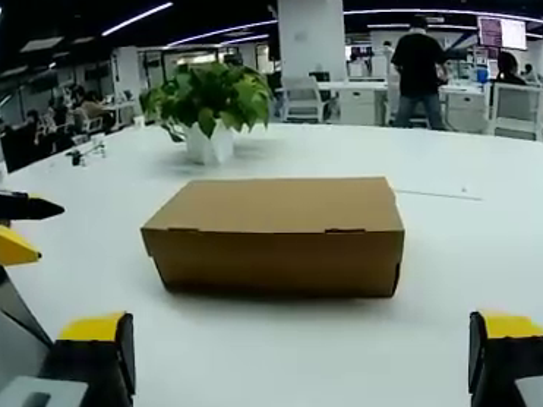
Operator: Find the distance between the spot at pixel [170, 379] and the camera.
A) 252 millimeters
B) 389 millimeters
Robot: A)
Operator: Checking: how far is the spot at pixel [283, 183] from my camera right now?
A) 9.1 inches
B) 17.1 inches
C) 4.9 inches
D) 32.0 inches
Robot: B)
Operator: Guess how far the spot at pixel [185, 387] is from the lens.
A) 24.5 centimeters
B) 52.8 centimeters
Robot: A)
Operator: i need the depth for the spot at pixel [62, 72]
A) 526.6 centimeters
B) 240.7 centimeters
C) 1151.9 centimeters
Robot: A)
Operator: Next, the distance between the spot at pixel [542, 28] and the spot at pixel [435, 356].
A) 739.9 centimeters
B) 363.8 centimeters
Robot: A)
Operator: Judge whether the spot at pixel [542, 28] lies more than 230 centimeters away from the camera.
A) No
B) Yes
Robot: B)
